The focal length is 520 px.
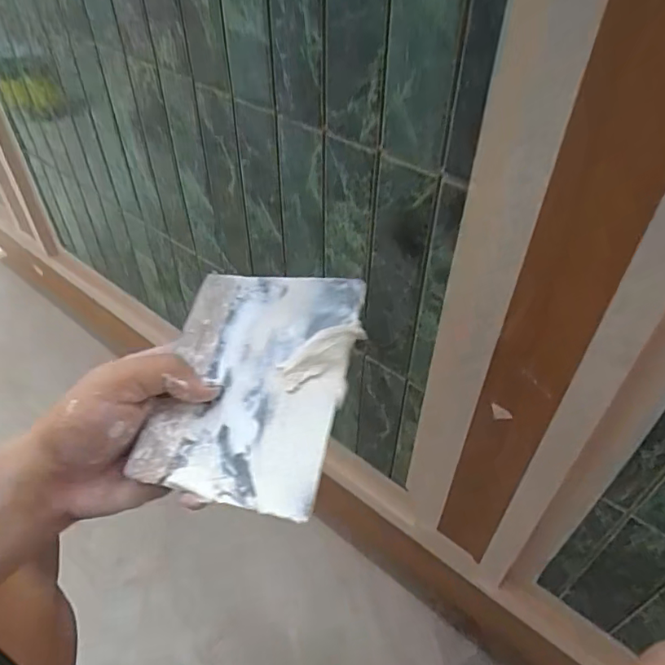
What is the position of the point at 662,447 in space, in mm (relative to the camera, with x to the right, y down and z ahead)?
(208, 73, 328)

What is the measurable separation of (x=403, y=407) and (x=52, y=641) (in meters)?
0.326

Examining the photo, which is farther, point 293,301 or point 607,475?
point 607,475

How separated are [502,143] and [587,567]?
0.362 m

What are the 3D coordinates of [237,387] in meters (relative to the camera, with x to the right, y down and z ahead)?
(-0.052, 0.030, 0.288)

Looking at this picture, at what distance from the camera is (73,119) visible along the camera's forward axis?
58.9 centimetres

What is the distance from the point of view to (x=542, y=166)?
0.268 metres

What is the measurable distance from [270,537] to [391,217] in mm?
520

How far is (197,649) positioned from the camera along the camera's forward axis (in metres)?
0.614

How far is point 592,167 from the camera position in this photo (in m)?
0.250

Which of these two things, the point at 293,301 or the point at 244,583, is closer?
the point at 293,301

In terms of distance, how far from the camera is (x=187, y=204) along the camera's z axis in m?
0.544

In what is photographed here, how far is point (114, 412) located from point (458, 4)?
27.3 centimetres

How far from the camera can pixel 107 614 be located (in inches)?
26.12

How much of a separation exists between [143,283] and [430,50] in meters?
0.545

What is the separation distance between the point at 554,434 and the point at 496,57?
0.795 feet

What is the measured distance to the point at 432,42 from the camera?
0.292 m

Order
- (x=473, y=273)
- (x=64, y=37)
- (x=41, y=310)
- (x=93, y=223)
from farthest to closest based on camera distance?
(x=41, y=310), (x=93, y=223), (x=64, y=37), (x=473, y=273)

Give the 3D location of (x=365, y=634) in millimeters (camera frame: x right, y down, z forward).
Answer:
(40, 366, 640)

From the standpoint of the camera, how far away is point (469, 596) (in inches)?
23.00

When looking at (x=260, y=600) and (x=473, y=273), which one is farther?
(x=260, y=600)

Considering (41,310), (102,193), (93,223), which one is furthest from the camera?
(41,310)

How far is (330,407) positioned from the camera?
274 millimetres
